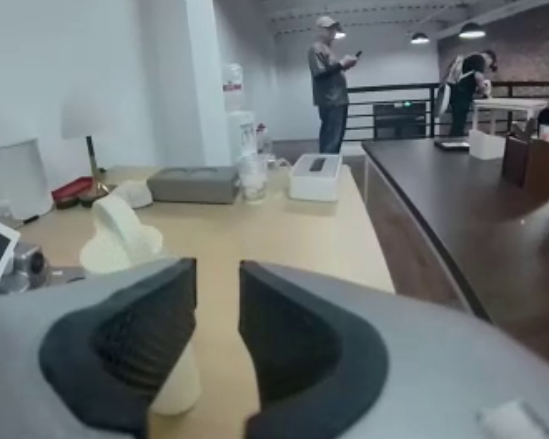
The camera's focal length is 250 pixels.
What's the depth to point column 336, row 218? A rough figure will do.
0.5 metres.
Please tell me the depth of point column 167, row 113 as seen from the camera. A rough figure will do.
1.3 metres.
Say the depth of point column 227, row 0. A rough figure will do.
2.2 metres.
